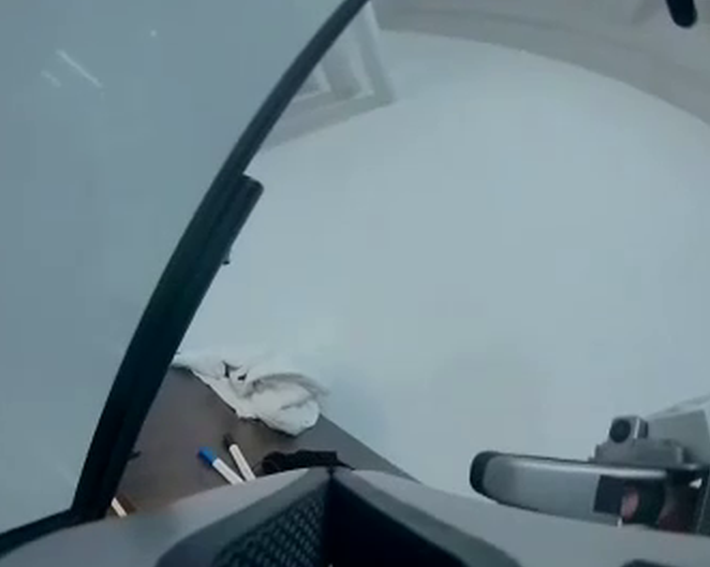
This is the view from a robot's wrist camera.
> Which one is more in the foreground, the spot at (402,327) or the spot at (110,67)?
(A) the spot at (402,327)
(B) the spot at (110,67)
B
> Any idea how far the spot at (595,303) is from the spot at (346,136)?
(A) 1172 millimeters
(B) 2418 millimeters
A
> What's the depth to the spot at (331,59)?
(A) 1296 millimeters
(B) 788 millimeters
A
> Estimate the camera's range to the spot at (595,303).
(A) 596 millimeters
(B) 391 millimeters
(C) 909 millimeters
C
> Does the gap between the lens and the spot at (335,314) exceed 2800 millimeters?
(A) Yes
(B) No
B
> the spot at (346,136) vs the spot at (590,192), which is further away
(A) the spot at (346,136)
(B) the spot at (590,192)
A
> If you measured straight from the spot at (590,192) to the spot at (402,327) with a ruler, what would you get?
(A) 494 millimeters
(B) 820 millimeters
B
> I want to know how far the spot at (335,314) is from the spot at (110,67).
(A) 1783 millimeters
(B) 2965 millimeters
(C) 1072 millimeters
C
